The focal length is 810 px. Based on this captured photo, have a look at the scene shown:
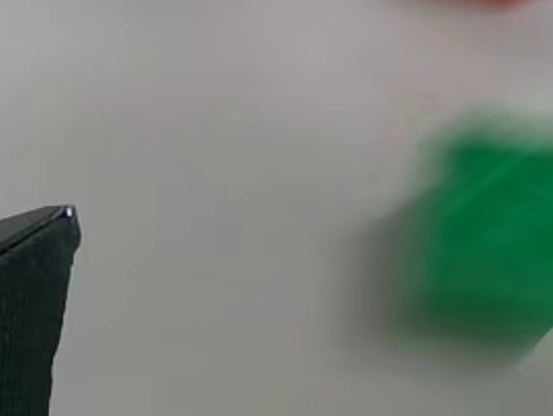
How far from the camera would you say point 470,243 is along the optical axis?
15.5 centimetres

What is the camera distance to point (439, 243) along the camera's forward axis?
0.515 feet

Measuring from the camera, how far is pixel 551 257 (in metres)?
0.153

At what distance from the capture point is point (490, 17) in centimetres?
22.7

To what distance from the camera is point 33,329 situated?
8.5 cm

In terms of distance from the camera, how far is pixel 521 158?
0.538 feet

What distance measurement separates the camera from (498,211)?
0.159m
